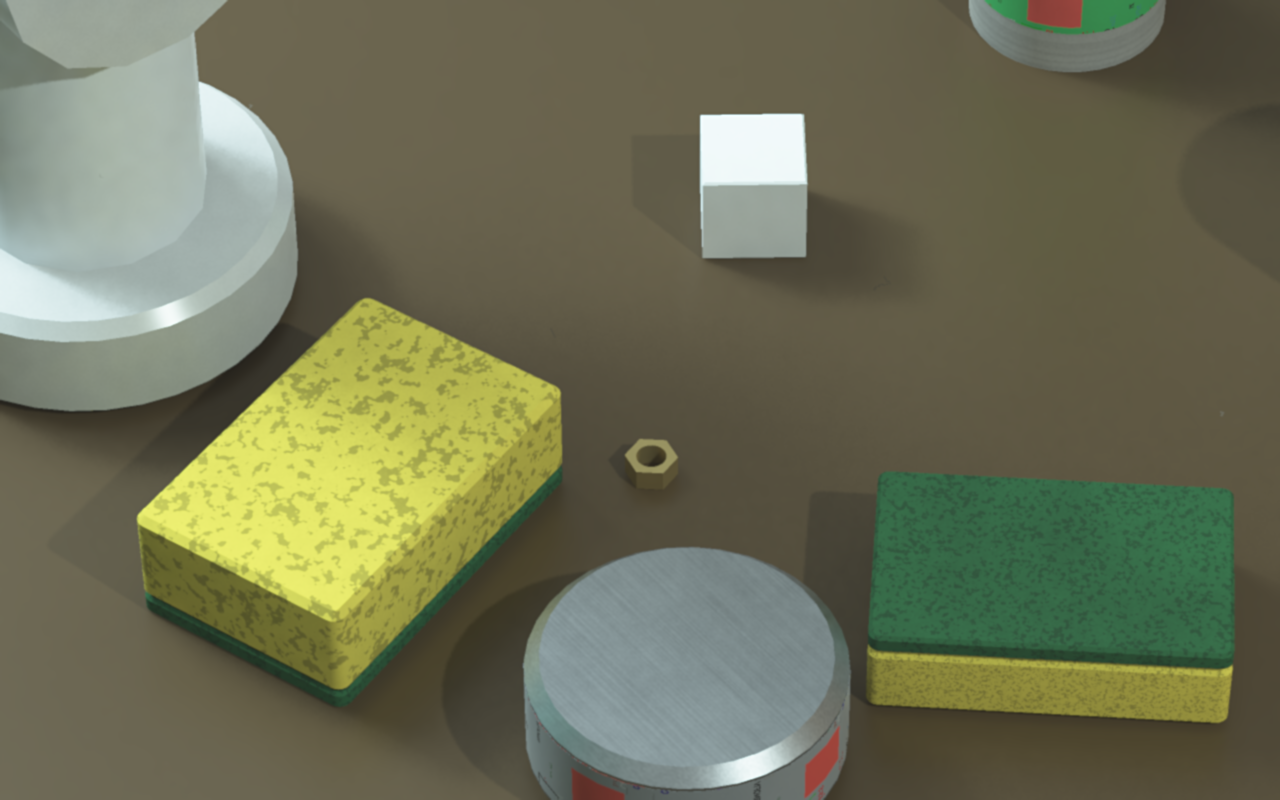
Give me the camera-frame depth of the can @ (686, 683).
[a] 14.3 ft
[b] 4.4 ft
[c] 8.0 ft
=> b
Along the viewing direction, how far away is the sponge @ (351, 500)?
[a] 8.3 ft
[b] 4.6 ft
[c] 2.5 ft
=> b
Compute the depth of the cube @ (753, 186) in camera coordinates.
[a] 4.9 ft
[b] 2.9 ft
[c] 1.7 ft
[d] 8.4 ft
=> a
